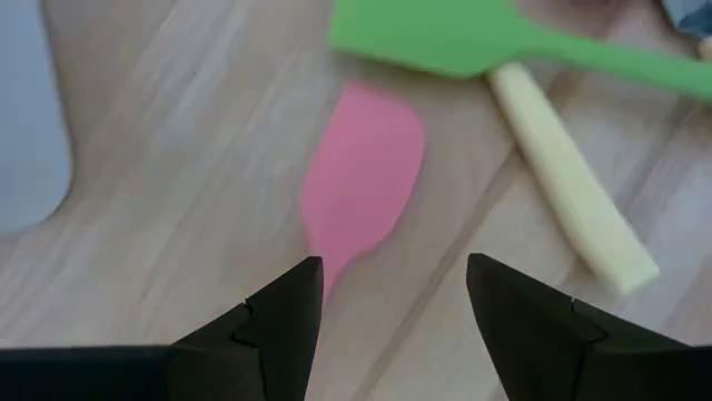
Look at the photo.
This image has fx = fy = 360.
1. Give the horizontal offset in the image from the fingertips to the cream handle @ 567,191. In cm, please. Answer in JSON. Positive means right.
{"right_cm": 6.4}
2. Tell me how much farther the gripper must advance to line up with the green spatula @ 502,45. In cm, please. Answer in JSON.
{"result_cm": 3.9}
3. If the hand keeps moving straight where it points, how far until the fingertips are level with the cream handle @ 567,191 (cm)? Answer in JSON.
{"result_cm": 2.5}
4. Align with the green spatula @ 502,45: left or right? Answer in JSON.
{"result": "right"}
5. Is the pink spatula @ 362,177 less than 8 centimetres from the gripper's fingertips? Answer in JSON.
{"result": true}
